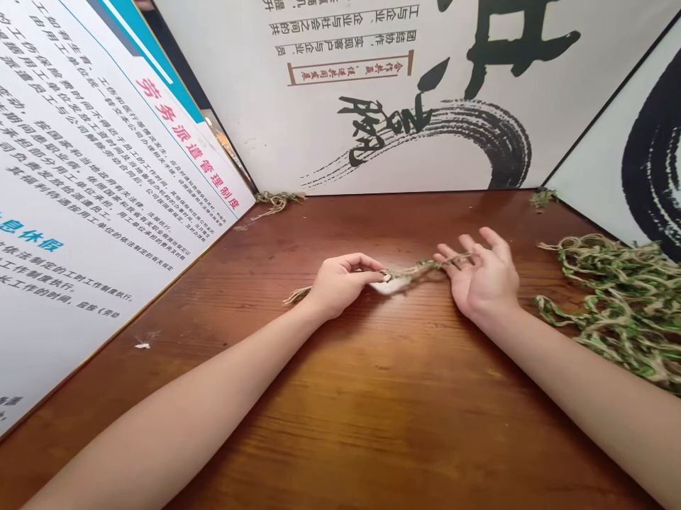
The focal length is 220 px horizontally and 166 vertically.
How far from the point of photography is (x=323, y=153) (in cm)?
49.1

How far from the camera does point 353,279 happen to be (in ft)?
0.882

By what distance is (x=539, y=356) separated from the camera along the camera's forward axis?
0.697 ft

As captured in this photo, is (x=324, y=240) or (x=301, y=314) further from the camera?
(x=324, y=240)

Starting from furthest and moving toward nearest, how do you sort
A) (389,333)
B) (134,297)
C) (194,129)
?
(194,129) → (134,297) → (389,333)

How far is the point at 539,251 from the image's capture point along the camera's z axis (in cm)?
36.7

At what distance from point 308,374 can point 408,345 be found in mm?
126

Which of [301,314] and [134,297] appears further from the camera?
[134,297]

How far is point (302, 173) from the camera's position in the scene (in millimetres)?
543

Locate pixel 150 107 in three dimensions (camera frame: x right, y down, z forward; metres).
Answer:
(-0.272, -0.281, 0.328)

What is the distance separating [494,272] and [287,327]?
0.245 metres

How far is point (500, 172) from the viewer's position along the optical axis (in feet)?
1.621

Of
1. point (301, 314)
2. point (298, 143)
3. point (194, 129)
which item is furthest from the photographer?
point (298, 143)

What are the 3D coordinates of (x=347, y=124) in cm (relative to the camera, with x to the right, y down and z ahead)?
(1.3, -33.8, 43.3)

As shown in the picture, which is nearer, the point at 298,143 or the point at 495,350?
the point at 495,350

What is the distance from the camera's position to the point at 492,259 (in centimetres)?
26.3

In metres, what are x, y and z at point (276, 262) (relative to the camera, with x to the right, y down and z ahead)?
(-0.118, 0.018, 0.413)

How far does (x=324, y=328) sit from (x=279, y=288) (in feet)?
0.376

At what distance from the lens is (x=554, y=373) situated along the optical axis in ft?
0.664

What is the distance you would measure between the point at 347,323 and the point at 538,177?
610mm

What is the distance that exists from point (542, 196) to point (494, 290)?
43.1cm

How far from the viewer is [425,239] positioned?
0.425 m

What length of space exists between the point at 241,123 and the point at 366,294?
50.1cm
